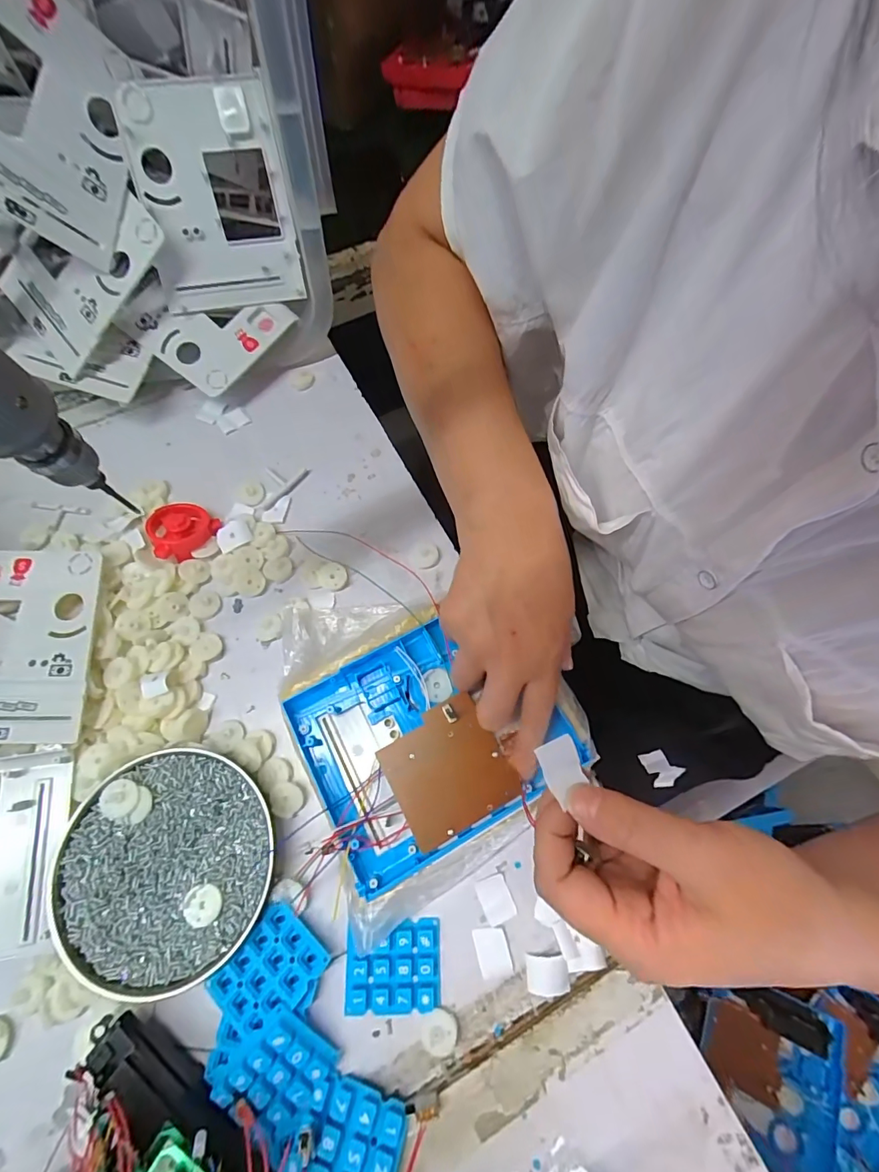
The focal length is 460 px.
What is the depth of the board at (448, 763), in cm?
30.1
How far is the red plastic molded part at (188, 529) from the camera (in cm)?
38.6
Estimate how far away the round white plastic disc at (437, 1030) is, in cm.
28.4
